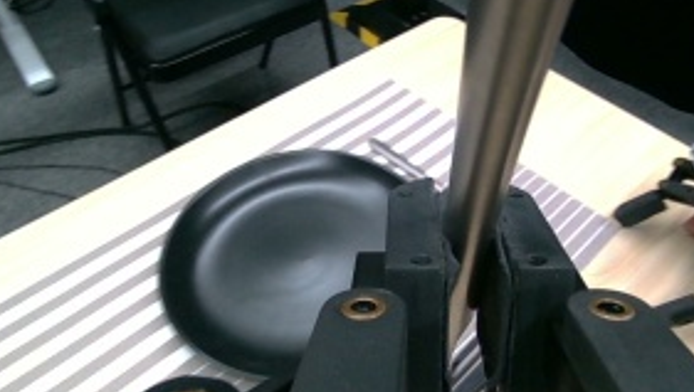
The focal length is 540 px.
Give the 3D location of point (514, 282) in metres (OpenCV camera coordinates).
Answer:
(0.025, 0.013, 0.077)

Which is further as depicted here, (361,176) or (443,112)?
(443,112)

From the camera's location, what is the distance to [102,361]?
0.392m

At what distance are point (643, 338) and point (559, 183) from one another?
1.459ft

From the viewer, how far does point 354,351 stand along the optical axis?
0.063 m

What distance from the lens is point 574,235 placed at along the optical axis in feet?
1.433

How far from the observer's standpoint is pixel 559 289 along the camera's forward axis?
7.6cm

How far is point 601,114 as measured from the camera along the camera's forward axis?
535 mm

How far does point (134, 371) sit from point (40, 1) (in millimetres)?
1978

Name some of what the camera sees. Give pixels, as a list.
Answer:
- steel utensil handle [512, 40]

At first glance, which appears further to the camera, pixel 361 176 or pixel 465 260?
pixel 361 176

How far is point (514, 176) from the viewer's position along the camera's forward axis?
1.584 ft

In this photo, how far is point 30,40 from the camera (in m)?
1.726

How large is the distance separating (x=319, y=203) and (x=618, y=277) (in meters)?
0.253

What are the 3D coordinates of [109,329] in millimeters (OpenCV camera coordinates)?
(-169, 96, 408)

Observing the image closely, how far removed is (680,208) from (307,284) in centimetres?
33.5

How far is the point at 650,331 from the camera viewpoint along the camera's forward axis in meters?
0.062

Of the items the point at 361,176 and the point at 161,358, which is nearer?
the point at 161,358
